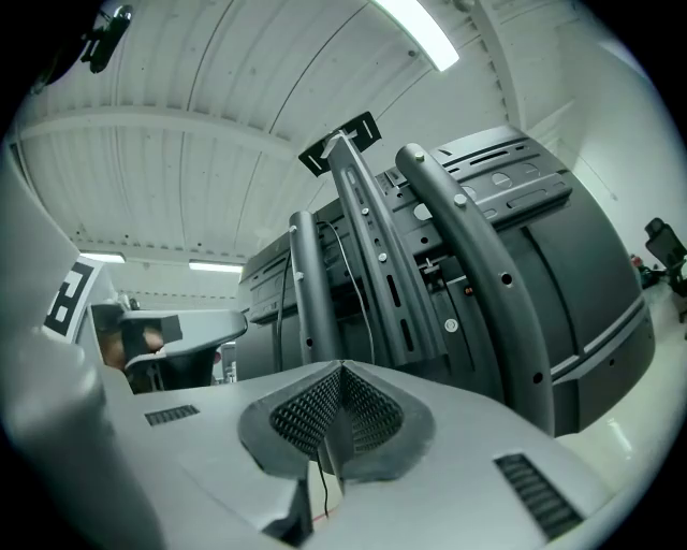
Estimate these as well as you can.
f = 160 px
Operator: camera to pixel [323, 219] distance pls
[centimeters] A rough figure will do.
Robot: Roughly 46 centimeters.
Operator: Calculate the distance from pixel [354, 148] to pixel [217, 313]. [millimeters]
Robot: Just about 408 millimeters.
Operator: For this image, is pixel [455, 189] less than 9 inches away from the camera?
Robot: yep
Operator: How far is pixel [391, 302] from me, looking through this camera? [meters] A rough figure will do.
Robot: 0.20 meters, roughly.
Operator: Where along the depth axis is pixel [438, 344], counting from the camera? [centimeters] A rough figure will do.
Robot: Around 16 centimeters.
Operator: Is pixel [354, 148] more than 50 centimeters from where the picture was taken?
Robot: nope
